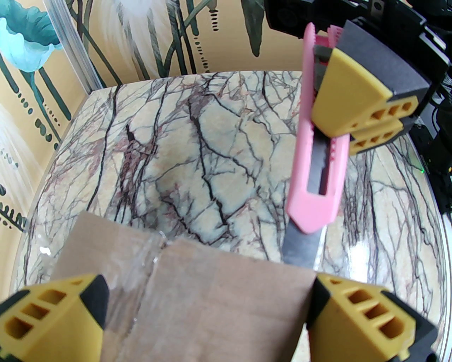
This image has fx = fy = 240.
Relative to the fingertips, is the pink utility knife at (320, 157) or the cardboard box at (187, 301) nearer? cardboard box
